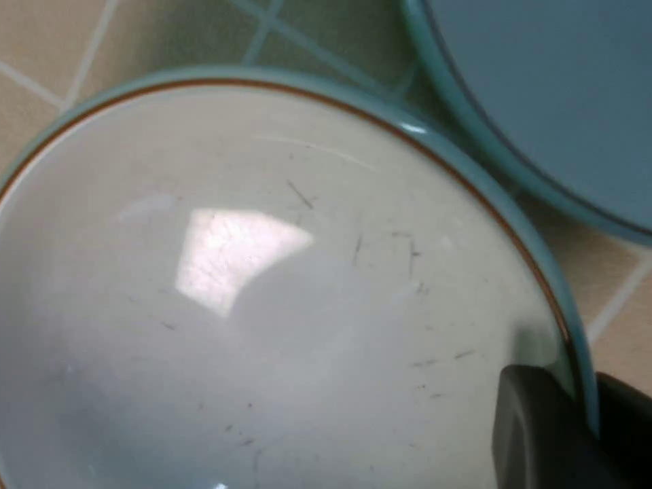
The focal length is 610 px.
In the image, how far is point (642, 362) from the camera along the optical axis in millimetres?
155

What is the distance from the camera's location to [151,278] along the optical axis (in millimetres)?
135

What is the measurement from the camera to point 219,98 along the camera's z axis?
4.46 inches

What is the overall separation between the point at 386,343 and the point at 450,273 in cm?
2.1

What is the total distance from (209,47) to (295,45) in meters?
0.022

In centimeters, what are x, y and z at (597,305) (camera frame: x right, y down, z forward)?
(6.8, 1.5, 15.3)

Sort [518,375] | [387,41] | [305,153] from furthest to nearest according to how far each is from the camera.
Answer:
[387,41], [305,153], [518,375]

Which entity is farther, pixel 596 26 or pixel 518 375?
pixel 596 26

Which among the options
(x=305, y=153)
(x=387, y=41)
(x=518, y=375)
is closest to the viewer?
(x=518, y=375)

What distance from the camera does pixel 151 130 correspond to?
0.119 meters

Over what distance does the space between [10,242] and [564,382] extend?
11.2 cm

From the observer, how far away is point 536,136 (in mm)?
132

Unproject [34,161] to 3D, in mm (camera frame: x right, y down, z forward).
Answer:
(-57, -16, 122)

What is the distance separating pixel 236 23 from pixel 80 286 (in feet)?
0.237

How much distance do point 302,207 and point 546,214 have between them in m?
0.064

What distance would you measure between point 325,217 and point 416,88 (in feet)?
0.150

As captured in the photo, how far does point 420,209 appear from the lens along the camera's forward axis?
0.115 metres

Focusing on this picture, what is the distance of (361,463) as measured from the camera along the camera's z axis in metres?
0.131

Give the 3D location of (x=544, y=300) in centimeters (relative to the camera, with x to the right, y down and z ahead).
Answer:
(3.9, 1.0, 11.0)

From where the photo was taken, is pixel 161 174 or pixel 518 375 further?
pixel 161 174

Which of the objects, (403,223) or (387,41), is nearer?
(403,223)

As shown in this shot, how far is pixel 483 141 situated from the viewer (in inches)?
5.20

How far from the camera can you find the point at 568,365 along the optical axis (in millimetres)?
104
